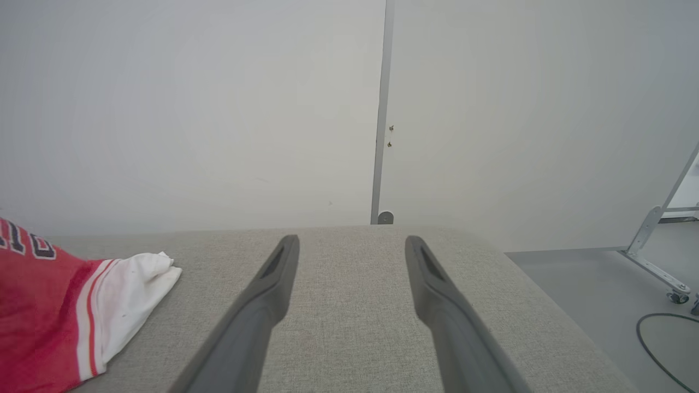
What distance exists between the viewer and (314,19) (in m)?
0.476

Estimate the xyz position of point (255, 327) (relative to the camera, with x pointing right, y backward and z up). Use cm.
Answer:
(-2.6, -7.5, -3.6)

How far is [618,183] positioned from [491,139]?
446 millimetres

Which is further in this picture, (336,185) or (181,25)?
(336,185)

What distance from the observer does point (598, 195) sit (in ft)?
2.493

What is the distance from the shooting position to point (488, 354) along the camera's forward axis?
0.199 feet

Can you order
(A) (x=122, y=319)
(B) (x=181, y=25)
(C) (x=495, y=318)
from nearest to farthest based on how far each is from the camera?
(A) (x=122, y=319) < (C) (x=495, y=318) < (B) (x=181, y=25)

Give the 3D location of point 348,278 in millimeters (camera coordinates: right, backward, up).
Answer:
(-1, -324, -97)

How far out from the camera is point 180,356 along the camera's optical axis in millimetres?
222

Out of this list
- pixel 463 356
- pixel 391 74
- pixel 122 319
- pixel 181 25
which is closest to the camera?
pixel 463 356

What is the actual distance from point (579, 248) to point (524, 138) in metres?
0.459

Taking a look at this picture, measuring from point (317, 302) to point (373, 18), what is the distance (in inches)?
19.18

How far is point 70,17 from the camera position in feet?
1.353

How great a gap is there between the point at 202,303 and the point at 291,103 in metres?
0.388

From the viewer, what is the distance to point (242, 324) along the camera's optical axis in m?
0.073

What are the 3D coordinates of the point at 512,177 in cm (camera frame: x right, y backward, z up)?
(43.4, -71.2, 5.1)

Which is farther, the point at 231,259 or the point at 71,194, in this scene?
the point at 71,194

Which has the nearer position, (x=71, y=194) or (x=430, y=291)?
(x=430, y=291)

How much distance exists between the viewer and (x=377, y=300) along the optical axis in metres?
0.295

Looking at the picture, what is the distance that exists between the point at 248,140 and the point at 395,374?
478 millimetres

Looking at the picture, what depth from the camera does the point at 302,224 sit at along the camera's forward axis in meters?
0.639

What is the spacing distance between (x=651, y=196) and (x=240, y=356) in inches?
46.83

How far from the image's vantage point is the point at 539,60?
595 millimetres
